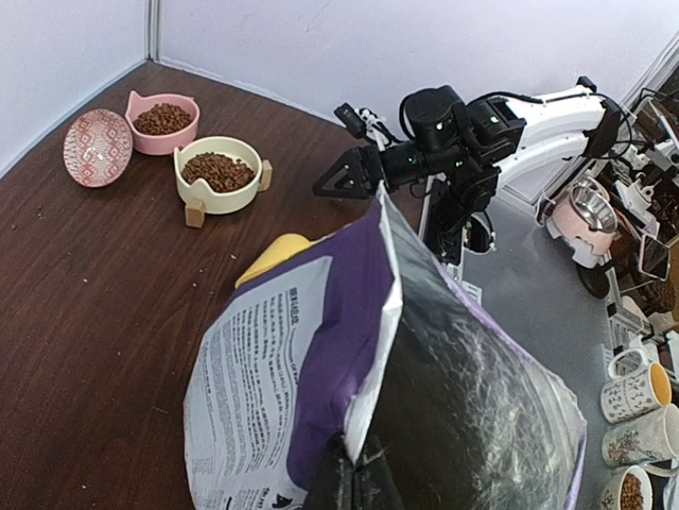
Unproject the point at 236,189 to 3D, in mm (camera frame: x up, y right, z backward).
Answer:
(108, -160, -481)

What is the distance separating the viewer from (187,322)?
0.396 meters

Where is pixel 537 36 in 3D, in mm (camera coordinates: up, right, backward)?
(427, 351, -510)

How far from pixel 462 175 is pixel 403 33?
330mm

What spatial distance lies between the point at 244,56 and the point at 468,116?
0.557 metres

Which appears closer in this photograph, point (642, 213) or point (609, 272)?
point (609, 272)

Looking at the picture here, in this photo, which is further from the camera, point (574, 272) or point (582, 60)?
point (574, 272)

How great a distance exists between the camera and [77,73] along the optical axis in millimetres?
494

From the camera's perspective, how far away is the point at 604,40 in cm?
46.4

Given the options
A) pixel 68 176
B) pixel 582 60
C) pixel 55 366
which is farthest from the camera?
pixel 582 60

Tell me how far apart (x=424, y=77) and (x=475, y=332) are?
0.658 metres

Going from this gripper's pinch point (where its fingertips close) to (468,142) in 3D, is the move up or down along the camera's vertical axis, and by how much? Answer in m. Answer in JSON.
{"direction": "up", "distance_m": 0.208}

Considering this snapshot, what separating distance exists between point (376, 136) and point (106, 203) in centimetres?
41.2

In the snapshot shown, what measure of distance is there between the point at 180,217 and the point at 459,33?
584 millimetres

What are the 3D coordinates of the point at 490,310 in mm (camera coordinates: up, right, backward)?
(-73, 232, -553)

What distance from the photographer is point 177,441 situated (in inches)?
12.59

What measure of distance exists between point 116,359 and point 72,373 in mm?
59

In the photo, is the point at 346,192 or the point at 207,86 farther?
the point at 207,86

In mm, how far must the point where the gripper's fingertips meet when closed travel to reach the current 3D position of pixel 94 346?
389

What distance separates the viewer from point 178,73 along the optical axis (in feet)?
2.152

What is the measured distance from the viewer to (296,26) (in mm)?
610

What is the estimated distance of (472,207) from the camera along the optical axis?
529mm

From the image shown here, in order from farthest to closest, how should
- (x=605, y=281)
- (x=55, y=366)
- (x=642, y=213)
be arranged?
(x=642, y=213) → (x=605, y=281) → (x=55, y=366)

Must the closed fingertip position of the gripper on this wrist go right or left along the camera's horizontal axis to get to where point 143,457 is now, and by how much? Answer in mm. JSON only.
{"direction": "left", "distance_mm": 218}

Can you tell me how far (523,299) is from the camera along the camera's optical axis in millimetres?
595

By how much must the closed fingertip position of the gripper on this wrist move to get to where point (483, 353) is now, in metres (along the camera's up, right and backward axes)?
(0.019, 0.051, -0.037)

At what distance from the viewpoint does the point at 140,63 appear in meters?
0.654
